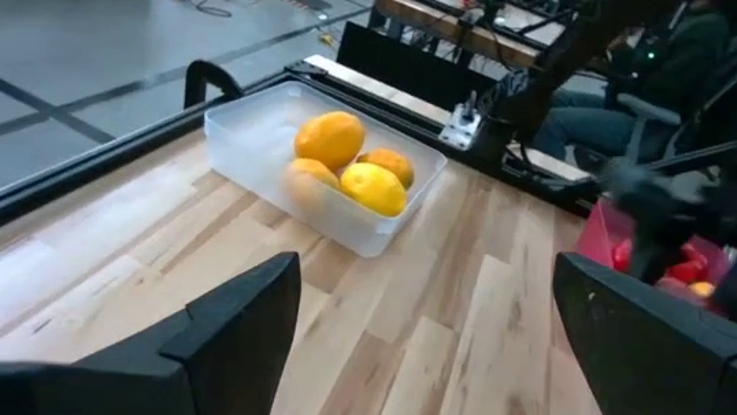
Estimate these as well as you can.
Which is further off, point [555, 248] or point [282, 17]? point [282, 17]
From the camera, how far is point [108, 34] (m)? 2.7 meters
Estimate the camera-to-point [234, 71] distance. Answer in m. 2.8 meters
